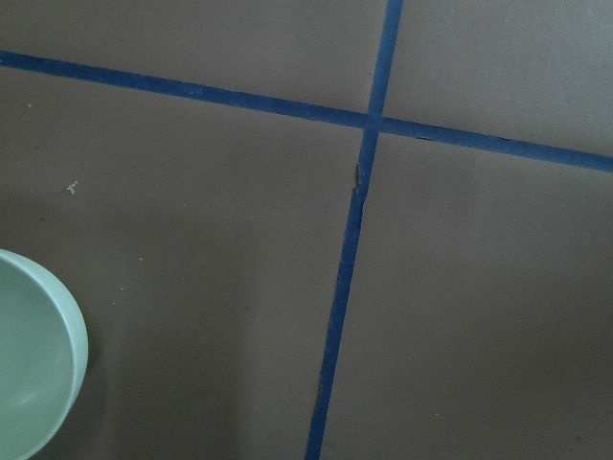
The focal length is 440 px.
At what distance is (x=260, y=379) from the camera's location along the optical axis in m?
0.307

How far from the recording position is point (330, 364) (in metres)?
0.306

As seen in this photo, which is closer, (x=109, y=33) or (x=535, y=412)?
(x=109, y=33)

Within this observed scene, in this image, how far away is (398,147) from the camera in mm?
296

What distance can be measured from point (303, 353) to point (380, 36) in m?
0.218

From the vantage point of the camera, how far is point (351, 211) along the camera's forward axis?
0.299m

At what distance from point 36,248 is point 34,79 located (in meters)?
0.113

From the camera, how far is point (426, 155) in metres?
0.296

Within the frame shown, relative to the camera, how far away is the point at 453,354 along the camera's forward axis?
0.307 m

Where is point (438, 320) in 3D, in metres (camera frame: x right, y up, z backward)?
(0.090, -0.063, -0.305)

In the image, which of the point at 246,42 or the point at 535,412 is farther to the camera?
the point at 535,412

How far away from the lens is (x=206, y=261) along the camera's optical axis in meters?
0.301

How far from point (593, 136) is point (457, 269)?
0.127 meters

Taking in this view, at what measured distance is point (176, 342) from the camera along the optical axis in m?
0.305

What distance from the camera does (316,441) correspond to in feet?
1.018

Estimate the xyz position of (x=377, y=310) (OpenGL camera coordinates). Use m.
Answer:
(0.048, -0.056, -0.304)

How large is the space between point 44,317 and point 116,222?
78 mm

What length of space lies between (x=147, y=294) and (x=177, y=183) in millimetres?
79

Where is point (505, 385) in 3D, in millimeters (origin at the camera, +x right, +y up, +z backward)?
(138, -110, -309)

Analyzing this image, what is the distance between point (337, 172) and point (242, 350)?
5.44 inches
